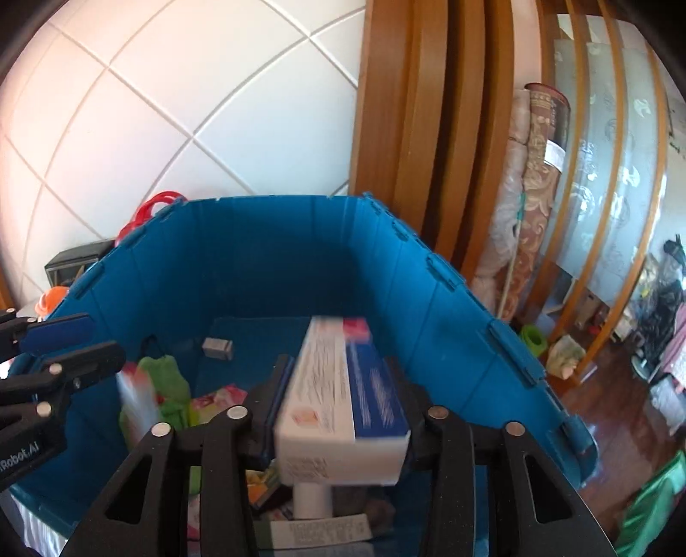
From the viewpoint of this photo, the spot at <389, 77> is 49.9 centimeters away.
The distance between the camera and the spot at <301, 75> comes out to 53.3 centimeters.
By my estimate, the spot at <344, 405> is 8.8 centimeters from the camera.
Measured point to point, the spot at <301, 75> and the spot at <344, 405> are 76.1 centimeters apart.
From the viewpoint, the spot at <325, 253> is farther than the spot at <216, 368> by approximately 10.8 centimeters.
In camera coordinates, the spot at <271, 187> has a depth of 69.6 centimeters.
